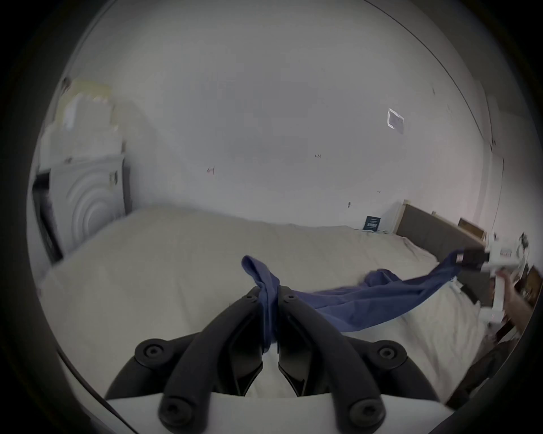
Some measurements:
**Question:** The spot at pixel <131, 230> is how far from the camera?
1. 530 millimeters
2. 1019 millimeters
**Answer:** 1.

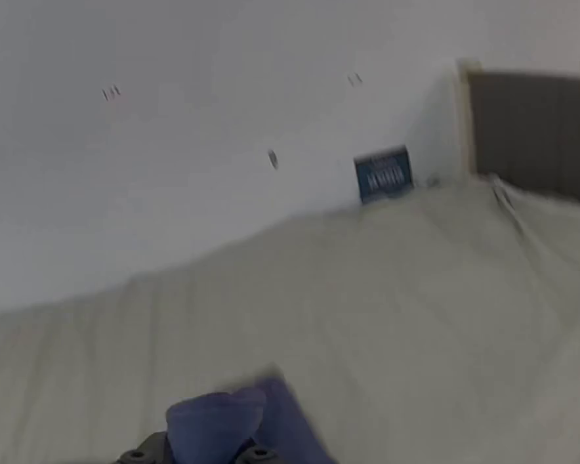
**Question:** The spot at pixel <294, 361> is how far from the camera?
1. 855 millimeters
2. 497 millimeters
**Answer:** 2.

